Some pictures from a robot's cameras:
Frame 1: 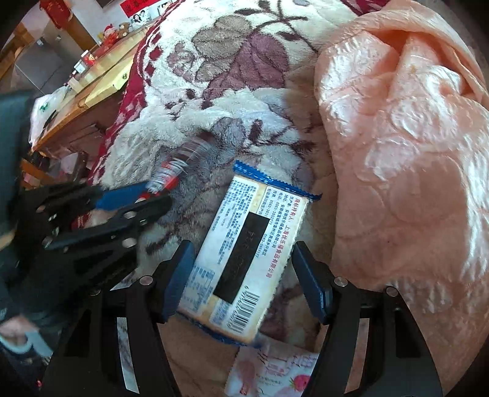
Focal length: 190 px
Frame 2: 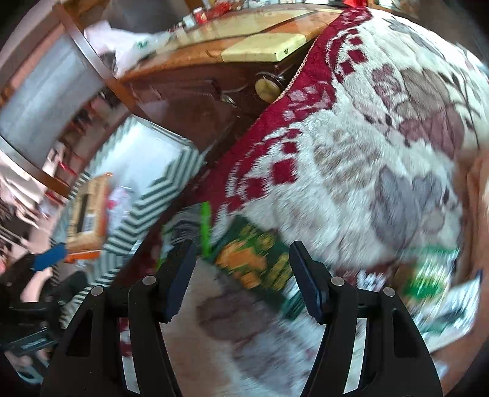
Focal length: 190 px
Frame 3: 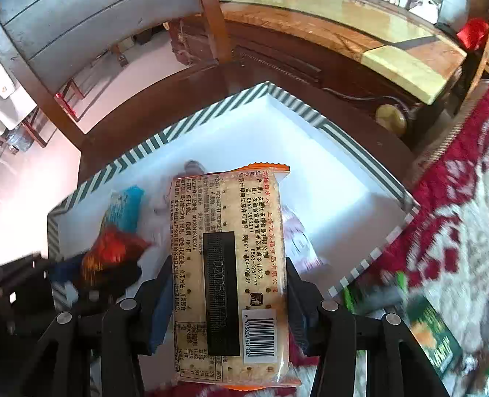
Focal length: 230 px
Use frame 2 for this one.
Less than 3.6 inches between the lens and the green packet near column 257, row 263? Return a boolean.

False

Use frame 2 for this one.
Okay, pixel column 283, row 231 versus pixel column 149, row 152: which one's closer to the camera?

Pixel column 283, row 231.

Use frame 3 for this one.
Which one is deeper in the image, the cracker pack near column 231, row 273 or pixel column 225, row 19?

Pixel column 225, row 19.

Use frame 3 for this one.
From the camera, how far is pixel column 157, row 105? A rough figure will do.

13 inches.

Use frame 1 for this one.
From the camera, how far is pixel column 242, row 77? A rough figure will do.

8 inches.

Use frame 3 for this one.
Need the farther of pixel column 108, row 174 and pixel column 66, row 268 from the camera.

Pixel column 108, row 174.

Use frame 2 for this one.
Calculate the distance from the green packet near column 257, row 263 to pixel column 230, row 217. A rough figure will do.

2 inches.

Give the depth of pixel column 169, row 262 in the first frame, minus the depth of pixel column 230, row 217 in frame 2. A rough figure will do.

-4 inches.

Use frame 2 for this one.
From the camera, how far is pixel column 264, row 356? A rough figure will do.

4 inches.

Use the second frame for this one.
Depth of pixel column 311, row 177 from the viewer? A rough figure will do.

7 inches.

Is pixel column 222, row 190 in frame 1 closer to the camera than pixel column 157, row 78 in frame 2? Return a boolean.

True

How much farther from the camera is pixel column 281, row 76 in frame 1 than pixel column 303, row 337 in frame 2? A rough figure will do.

3 inches.

